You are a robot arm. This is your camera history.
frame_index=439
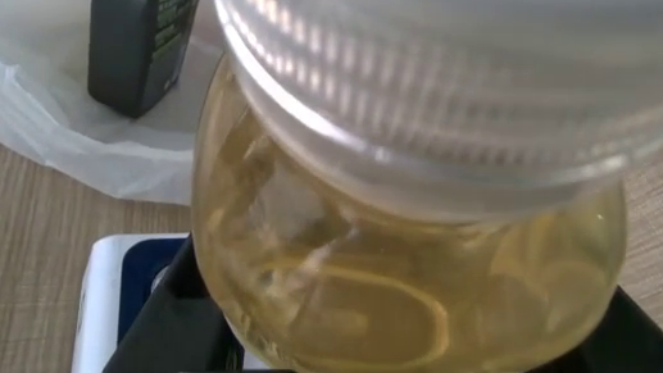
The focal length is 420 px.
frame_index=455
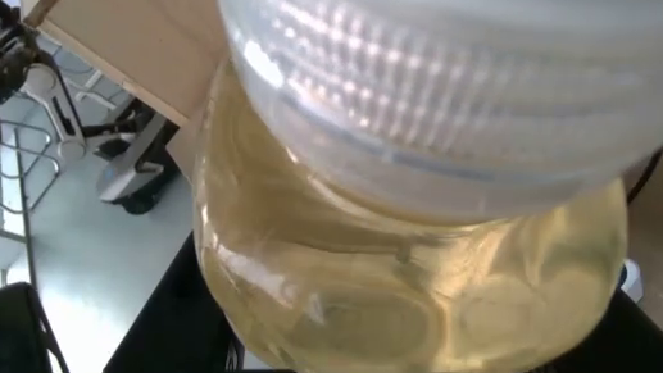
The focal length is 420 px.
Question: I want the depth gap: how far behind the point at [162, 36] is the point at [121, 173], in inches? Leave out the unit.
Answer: 46.1

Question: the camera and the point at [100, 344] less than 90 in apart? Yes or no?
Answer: Yes

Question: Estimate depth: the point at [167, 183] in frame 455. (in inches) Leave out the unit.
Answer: 79.2

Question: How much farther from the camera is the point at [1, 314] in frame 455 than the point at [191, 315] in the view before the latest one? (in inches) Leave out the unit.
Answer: 15.4

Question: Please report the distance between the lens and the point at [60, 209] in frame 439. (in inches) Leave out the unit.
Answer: 8.6

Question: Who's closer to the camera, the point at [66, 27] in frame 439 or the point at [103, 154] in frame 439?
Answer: point at [103, 154] in frame 439

